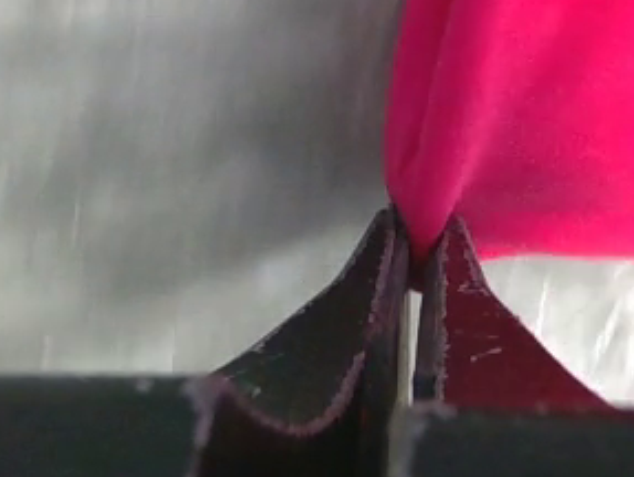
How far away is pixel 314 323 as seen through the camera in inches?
3.86

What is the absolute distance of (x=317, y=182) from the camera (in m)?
0.153

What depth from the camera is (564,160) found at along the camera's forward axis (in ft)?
0.499

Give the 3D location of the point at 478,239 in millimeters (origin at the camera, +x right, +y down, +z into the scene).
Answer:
(30, 0, 160)

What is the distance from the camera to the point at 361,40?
13.5 cm

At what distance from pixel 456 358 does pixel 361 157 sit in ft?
0.235

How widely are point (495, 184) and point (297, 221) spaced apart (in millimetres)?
36

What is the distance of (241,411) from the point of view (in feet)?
0.141

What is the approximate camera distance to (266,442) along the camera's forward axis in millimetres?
45

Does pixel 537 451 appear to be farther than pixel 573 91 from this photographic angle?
No

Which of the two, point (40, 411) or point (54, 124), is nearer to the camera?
point (40, 411)

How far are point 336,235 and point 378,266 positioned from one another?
4.8cm

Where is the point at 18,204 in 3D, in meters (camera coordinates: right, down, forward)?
(-0.044, -0.006, 0.138)

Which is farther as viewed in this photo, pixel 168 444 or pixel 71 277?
pixel 71 277

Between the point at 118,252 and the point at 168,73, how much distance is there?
0.035 meters

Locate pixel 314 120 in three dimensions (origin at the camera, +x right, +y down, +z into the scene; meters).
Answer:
(0.000, -0.020, 0.144)

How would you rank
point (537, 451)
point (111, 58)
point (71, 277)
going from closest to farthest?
1. point (537, 451)
2. point (111, 58)
3. point (71, 277)

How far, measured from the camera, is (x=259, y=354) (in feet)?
0.297

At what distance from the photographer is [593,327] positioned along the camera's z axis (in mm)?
213

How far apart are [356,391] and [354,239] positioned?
3.48 inches

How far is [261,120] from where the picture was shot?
0.461 feet

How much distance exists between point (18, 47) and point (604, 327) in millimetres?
154

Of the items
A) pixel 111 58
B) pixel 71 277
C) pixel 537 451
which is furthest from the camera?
pixel 71 277
